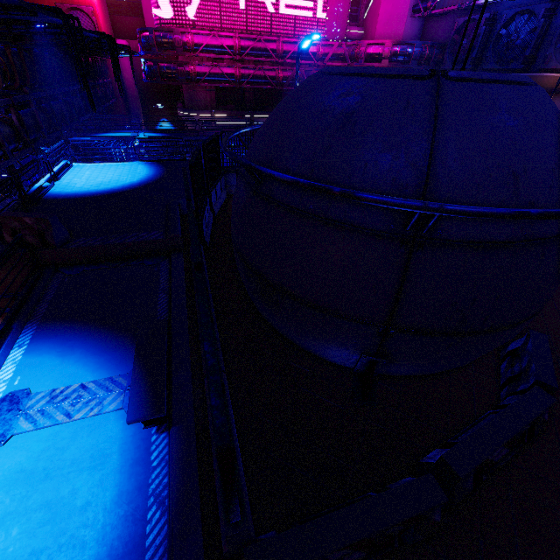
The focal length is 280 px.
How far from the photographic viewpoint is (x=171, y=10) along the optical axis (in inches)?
1151

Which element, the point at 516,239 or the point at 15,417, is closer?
the point at 516,239

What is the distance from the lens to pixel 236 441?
438 cm

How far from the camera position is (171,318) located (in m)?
6.88

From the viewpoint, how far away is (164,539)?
375 cm

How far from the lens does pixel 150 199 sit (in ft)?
38.4

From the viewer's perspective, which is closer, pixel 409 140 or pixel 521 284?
pixel 409 140

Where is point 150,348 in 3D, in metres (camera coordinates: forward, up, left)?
(5.47, -1.34, 2.52)

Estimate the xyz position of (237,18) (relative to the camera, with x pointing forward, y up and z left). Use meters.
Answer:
(30.83, 28.76, 4.67)

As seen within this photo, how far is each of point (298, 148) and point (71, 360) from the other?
626 centimetres

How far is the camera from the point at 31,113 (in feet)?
54.1

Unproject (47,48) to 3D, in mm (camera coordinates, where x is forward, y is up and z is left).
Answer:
(17578, 14529, 14584)

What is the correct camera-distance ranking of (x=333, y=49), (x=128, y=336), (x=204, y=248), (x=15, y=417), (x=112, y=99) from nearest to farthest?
(x=15, y=417) → (x=128, y=336) → (x=204, y=248) → (x=333, y=49) → (x=112, y=99)

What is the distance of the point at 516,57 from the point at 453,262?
1290 inches

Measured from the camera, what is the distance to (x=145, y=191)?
488 inches

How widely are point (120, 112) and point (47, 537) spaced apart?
49.1 m

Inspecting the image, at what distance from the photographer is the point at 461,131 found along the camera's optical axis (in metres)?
3.81

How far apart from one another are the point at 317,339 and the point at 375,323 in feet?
4.26

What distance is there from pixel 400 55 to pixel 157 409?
127 ft

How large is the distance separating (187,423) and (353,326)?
10.9 feet

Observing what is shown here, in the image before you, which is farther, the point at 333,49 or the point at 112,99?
the point at 112,99

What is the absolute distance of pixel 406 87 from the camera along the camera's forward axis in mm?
4090

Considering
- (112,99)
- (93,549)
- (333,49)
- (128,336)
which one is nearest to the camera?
(93,549)
